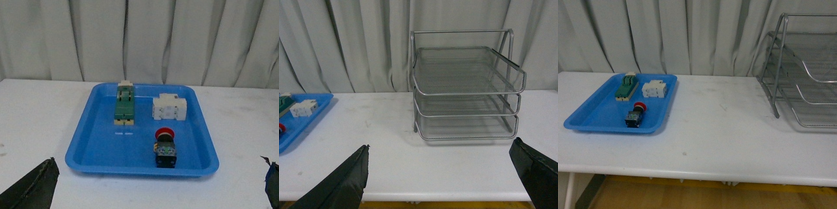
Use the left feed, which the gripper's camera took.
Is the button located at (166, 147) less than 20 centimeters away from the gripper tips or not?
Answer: no
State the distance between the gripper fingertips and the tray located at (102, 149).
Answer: 41.8 centimeters, roughly.
